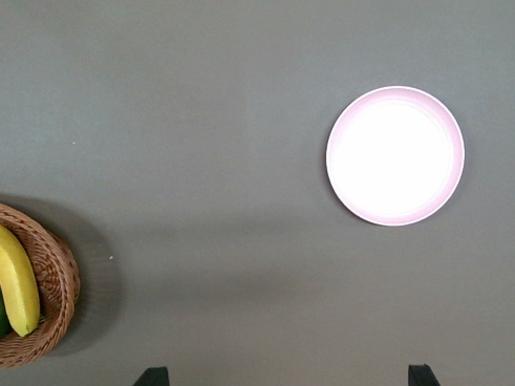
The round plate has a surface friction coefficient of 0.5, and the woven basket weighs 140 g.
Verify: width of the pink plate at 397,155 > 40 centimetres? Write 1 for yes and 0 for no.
0
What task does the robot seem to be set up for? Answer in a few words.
Probably moving food between containers
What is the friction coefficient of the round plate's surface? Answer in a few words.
0.5
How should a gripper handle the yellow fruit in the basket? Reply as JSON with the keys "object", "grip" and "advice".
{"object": "banana", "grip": "gentle", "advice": "Grasp across the middle with light force to avoid bruising it, and lift it clear of the basket rim."}
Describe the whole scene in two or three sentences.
A plain grey surface is seen from above, with a round, pink-rimmed plate at the upper right that looks bright white in the middle. At the left edge, a brown woven basket is partly in view, holding a yellow banana and something dark green. Two dark tips, likely the gripper's fingers, show at the bottom edge.
